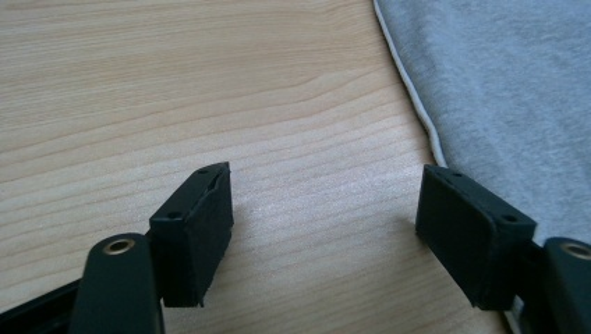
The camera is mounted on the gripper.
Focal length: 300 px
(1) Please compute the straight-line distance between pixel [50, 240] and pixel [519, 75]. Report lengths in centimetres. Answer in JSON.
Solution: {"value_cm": 20.0}
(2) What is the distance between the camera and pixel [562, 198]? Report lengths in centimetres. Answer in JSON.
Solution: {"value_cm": 10.9}
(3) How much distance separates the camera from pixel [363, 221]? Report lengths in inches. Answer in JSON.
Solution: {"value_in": 4.2}
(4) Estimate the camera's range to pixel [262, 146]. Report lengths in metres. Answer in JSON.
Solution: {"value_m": 0.122}
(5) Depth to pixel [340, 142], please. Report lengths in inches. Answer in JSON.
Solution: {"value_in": 4.9}
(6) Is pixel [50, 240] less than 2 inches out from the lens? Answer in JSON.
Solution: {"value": false}
